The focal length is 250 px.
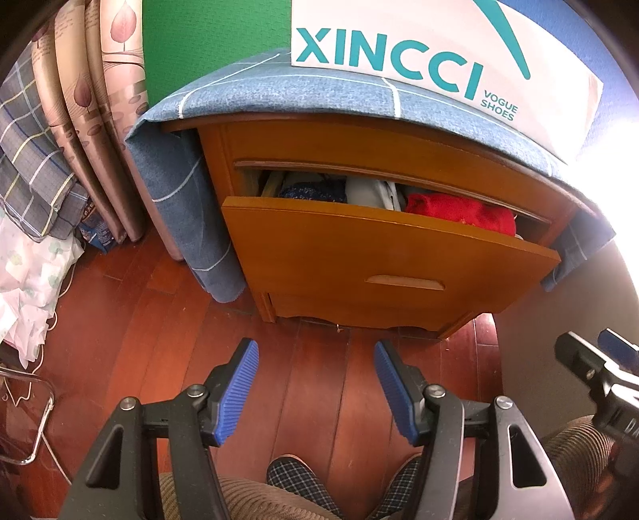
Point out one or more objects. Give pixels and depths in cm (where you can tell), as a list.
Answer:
- blue checked cloth (280, 92): 11.1 cm
- plaid cloth (27, 159)
- white XINCCI shoe box (439, 59)

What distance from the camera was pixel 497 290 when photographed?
0.26 metres

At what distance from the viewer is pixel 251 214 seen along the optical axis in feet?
0.67

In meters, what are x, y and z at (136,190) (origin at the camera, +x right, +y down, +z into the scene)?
(-0.640, -0.301, 0.654)

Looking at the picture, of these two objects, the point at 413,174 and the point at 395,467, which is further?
the point at 395,467

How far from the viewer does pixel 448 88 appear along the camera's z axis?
0.466 ft

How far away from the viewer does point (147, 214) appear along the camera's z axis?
2.428 feet

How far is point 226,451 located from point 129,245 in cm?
73.1

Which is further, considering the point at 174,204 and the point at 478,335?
the point at 478,335

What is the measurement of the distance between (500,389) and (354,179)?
650 millimetres

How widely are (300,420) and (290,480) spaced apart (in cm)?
13.6

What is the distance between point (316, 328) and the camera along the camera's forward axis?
558 mm

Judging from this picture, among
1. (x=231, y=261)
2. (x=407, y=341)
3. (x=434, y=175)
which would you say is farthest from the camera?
(x=407, y=341)

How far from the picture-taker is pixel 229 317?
56.4 centimetres

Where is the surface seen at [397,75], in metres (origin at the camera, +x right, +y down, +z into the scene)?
(0.070, -0.174, 0.153)

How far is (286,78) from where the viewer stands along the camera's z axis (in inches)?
4.72

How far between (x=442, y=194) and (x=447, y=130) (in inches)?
4.68

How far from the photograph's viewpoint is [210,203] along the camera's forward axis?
9.86 inches
